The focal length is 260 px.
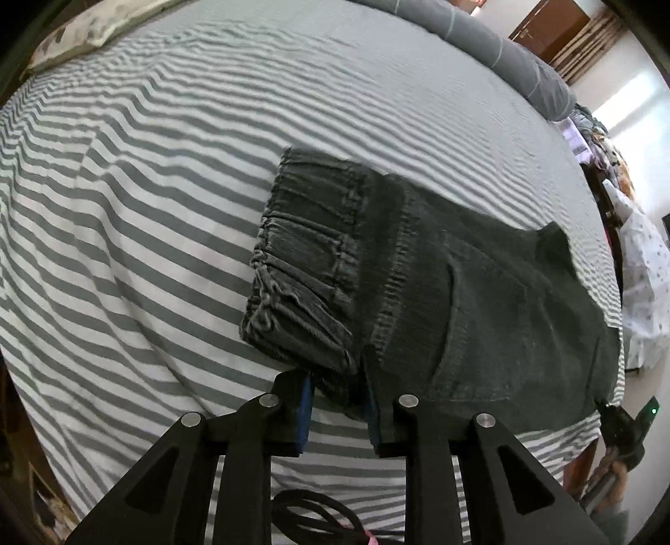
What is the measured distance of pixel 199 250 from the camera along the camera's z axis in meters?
0.143

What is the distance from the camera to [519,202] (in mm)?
276

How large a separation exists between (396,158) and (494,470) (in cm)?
23.9

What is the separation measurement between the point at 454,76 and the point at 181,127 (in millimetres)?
528

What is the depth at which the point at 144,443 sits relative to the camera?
0.105 meters

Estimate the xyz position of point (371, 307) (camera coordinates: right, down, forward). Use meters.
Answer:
(0.019, 0.013, 0.138)

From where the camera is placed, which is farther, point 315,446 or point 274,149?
point 274,149

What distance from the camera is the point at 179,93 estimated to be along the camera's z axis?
16.9 cm

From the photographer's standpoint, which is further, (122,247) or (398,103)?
(398,103)

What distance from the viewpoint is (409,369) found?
14.2 centimetres

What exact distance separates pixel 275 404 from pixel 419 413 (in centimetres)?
4.3

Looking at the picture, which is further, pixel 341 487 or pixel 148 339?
pixel 341 487

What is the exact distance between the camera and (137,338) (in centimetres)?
11.7

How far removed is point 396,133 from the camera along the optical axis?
0.230m

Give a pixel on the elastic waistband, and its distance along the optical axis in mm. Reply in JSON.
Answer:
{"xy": [302, 268], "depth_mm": 129}

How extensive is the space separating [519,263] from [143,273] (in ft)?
1.054

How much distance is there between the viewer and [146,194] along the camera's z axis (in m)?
0.137

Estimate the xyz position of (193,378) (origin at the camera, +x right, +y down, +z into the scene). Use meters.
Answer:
(-0.085, 0.057, 0.129)

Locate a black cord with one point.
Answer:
(318, 516)
